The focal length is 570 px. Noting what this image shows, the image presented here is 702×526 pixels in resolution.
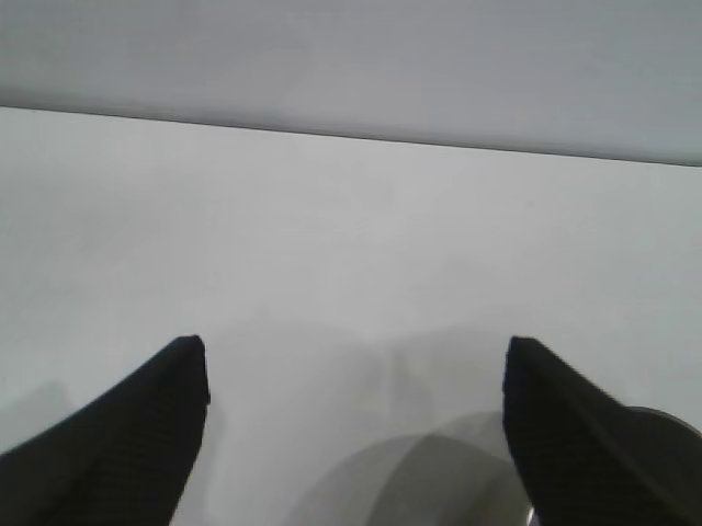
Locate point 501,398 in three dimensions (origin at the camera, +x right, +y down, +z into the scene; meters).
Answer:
(0.094, 0.098, 0.371)

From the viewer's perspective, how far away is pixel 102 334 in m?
0.253

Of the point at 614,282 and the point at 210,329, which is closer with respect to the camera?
the point at 210,329

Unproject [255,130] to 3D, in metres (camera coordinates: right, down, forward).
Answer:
(-0.064, -0.073, 0.354)

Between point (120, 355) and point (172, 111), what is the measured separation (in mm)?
159

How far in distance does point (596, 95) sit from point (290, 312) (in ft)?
0.930

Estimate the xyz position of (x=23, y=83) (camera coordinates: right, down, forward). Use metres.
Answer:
(-0.176, -0.087, 0.301)

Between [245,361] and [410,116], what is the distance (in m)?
0.214

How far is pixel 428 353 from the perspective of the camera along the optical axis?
0.354m

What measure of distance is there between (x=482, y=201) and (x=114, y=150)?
0.869ft

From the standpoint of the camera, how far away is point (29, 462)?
7.4 centimetres

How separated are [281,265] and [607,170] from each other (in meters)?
0.326

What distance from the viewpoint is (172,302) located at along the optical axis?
0.908ft

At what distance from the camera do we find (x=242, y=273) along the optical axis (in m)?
0.306

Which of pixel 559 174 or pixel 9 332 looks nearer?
pixel 9 332

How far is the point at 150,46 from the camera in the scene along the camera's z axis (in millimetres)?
302

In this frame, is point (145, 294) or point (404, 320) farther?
point (404, 320)

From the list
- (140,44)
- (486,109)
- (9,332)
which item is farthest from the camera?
(486,109)

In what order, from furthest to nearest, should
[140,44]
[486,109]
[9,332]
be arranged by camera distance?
[486,109] → [140,44] → [9,332]

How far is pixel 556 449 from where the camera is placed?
0.321ft

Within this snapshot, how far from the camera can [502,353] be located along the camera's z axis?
0.388 m

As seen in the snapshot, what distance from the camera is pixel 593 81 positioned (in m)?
0.406

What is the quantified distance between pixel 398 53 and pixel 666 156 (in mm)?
326
